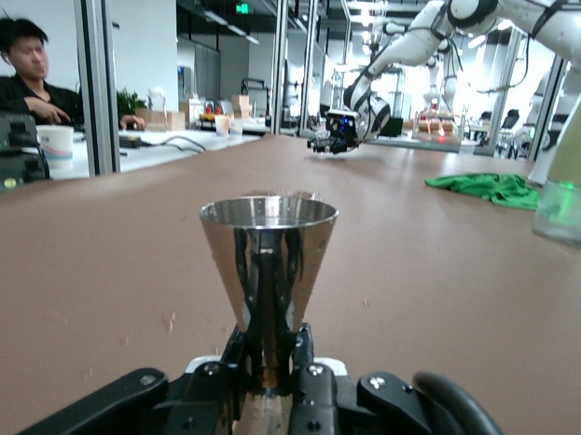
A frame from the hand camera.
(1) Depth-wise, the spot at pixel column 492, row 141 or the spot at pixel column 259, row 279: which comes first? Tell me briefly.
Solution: That would be the spot at pixel column 259, row 279.
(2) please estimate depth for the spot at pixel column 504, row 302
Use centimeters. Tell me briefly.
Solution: Somewhere near 33.7 cm.
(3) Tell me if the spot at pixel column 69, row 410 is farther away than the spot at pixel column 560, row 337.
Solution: No
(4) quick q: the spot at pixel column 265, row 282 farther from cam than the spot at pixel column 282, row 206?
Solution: No
